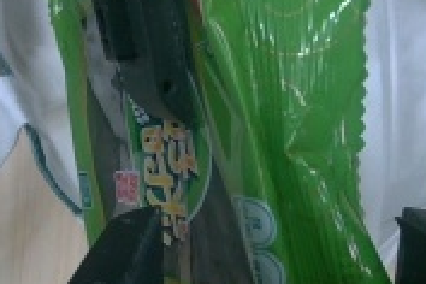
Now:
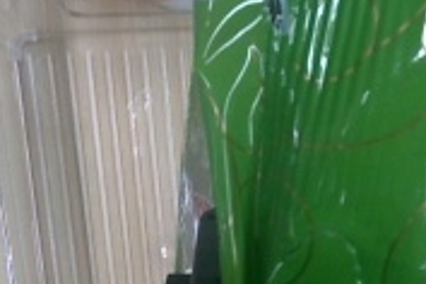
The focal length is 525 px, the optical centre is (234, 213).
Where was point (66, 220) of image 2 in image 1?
out of view
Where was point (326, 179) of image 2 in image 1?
moved
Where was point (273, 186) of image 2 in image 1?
moved
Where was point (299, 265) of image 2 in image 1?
moved
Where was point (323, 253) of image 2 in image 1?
moved
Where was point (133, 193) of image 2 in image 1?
out of view
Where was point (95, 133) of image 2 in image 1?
out of view
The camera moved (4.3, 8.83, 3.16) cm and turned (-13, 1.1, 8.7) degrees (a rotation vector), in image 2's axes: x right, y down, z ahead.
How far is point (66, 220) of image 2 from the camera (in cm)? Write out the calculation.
In image 1: out of view, so can't triangulate
Depth by eye: about 29.7 cm
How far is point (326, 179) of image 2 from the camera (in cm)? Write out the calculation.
In image 1: it moved, so can't triangulate
Depth by eye: about 6.6 cm
